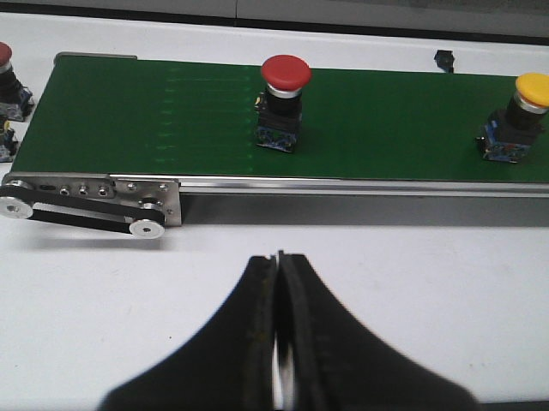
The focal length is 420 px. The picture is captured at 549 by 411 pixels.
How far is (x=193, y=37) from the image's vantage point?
22.55 inches

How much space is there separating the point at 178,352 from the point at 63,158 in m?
0.311

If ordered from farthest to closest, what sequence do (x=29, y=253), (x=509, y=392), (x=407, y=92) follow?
(x=407, y=92)
(x=29, y=253)
(x=509, y=392)

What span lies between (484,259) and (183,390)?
0.405 m

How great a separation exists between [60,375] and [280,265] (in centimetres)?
26.8

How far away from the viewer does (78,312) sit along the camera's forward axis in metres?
0.333

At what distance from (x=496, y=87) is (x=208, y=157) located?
31.8 centimetres

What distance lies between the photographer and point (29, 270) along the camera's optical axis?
0.350 metres

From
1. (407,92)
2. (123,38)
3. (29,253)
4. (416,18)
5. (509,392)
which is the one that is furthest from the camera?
(416,18)

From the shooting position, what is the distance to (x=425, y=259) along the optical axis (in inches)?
15.58

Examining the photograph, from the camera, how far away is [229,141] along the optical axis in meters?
0.368

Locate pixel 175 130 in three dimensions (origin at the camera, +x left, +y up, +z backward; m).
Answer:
(0.088, 0.049, -0.369)

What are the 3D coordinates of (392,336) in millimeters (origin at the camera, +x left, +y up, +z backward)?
(-96, -123, -348)

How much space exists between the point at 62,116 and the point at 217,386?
1.196ft

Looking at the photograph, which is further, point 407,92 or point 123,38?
point 123,38

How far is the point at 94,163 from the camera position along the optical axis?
0.337 metres

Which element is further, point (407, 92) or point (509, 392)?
point (407, 92)

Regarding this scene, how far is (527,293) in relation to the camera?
384mm

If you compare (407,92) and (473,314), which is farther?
(407,92)

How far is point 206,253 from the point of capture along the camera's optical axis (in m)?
0.376

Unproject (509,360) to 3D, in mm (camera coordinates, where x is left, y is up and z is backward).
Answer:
(-190, -142, -344)

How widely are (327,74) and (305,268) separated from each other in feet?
1.173

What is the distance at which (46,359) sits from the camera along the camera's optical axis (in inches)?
12.19
